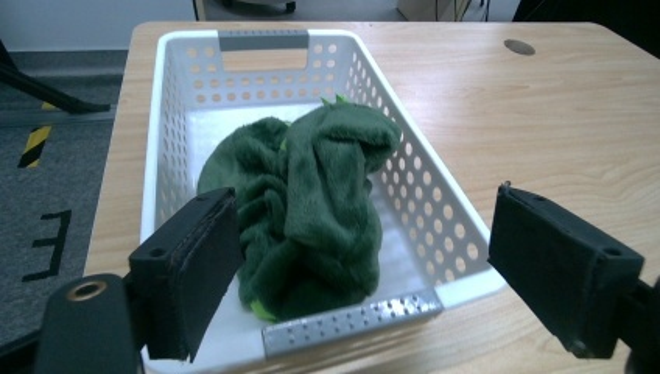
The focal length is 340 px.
- How far does the crumpled green plush cloth @ (312, 211) lie from the point of view of this shot?
- 17.4 centimeters.
- Measure the crumpled green plush cloth @ (312, 211) to the spot at pixel (265, 89), straight line.
- 19.8 centimeters.
- Pick the nearer of the spot at pixel (609, 335) and the white basket @ (459, 226).
- The spot at pixel (609, 335).
- Is the separation between the spot at pixel (106, 204) and the camera under 60 centimeters?
- Yes.
